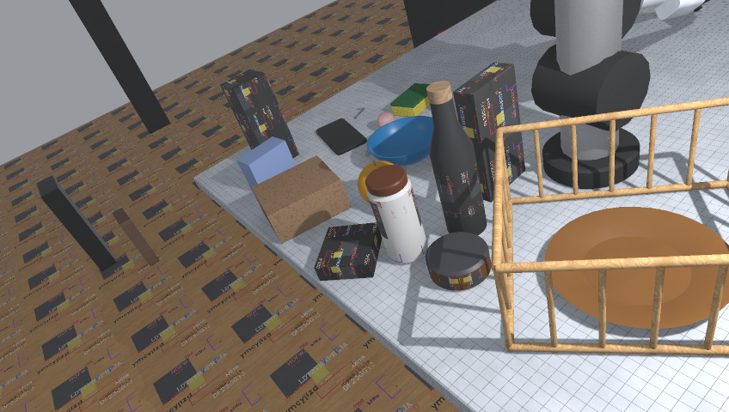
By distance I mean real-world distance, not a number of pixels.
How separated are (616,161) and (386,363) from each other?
1063mm

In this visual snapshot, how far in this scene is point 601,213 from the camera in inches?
26.00

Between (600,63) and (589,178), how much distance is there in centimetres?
16.8

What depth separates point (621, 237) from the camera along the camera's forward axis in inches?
24.99

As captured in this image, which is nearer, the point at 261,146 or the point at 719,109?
the point at 719,109

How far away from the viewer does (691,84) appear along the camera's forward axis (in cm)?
87.4

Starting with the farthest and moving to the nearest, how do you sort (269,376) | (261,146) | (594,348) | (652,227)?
(269,376) → (261,146) → (652,227) → (594,348)

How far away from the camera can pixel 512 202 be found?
744mm

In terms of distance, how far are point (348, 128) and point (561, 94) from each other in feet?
1.714

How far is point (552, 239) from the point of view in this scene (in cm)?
64.6

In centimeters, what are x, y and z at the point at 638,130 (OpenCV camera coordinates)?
(45.4, -12.6, 81.2)

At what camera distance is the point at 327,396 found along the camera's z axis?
60.01 inches

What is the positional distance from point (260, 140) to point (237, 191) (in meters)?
0.118

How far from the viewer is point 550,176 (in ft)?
2.518

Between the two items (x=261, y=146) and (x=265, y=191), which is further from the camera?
(x=261, y=146)

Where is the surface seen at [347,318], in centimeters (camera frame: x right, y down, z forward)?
(-6.0, 40.3, 175.7)

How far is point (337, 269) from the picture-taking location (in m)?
0.713
